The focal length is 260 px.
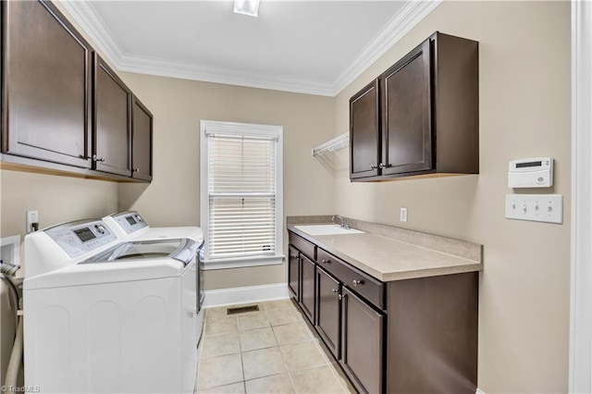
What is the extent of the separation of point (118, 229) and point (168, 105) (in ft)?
4.91

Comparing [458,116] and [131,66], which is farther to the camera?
[131,66]

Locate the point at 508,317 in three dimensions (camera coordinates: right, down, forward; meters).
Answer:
(1.13, 0.65, 1.37)

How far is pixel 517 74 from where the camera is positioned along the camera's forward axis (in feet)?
4.37

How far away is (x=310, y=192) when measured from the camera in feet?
10.9

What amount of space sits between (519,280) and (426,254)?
18.6 inches

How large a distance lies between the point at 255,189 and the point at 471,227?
2.23 m

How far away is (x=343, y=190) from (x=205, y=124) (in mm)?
1805

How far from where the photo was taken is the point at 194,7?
1.98 m

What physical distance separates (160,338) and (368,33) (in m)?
2.77

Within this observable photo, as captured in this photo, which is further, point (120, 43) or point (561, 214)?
point (120, 43)

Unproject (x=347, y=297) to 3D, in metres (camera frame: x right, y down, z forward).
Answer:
(0.34, 0.66, 1.70)

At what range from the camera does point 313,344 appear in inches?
88.5

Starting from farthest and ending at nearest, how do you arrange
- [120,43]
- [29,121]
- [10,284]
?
[120,43], [10,284], [29,121]

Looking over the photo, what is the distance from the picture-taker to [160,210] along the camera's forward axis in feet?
9.23

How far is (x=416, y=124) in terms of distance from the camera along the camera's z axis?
1.54m

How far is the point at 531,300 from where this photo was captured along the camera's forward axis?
1.27 metres

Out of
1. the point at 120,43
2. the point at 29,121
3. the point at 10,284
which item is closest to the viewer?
the point at 29,121

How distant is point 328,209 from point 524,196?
7.32 feet

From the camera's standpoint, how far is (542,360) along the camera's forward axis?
1.22 meters

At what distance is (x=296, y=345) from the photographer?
223 centimetres

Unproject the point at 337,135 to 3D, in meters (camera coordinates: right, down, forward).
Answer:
(0.54, -0.81, 3.40)

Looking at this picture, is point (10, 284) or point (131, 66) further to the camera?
point (131, 66)
